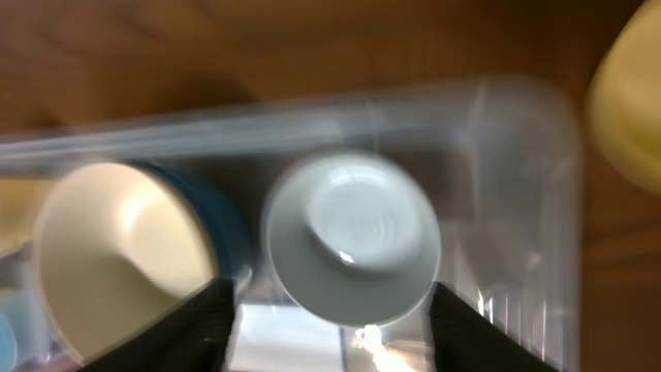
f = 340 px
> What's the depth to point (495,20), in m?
0.238 meters
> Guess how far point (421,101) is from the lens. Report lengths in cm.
26.0 centimeters
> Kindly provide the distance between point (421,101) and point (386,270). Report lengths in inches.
5.4 inches
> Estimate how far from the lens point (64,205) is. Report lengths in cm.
26.6 centimeters
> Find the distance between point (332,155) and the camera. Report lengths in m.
0.286 meters
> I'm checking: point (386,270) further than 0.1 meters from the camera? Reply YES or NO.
YES
